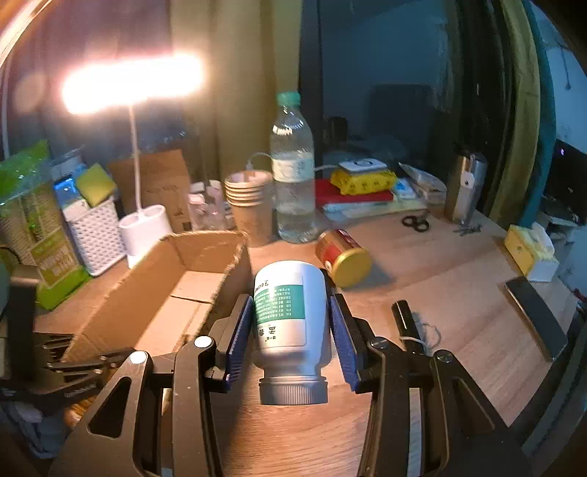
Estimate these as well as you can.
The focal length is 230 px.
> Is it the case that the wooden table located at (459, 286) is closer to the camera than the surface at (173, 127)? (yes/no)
yes
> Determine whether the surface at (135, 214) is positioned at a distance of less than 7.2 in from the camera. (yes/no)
no
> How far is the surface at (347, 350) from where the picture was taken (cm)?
7.9 cm
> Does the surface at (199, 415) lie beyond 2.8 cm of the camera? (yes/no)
yes
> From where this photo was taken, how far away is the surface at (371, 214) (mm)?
441 mm
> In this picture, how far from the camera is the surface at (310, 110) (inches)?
20.1 in
